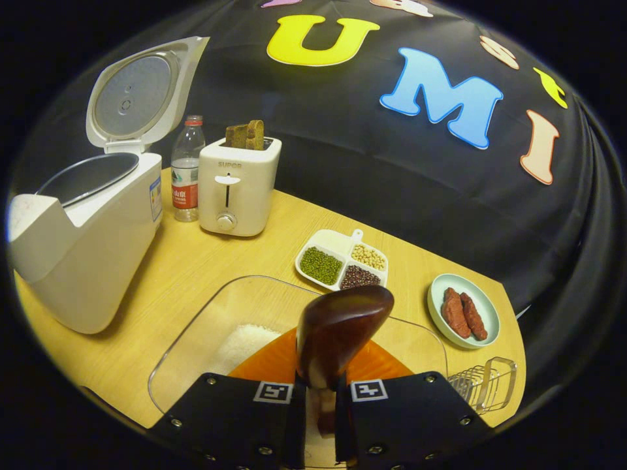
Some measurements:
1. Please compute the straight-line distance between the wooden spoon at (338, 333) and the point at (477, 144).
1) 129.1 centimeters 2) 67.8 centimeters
2) 67.8 centimeters
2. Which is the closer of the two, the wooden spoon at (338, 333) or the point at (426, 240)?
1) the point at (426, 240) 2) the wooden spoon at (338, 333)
2) the wooden spoon at (338, 333)
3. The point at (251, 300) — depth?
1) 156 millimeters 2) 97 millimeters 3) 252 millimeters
3) 252 millimeters
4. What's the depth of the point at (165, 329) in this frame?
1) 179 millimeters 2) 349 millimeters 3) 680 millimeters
1) 179 millimeters
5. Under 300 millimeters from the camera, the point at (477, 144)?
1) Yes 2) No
2) No
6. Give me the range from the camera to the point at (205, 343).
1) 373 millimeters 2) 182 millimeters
2) 182 millimeters
